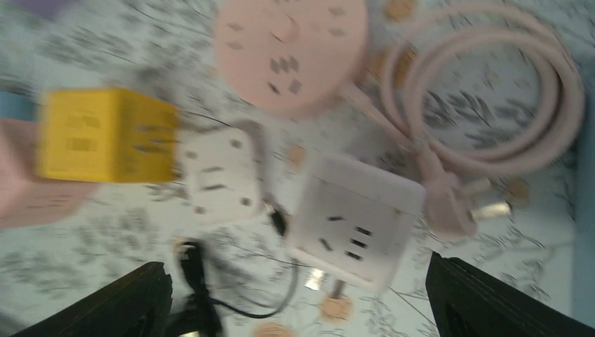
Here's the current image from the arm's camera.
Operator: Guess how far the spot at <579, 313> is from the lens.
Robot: around 0.166 m
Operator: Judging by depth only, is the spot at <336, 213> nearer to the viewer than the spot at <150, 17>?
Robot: yes
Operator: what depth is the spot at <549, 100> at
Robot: around 0.170 m
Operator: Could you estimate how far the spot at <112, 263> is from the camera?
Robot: around 0.249 m
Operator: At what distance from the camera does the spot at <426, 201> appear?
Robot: around 0.166 m
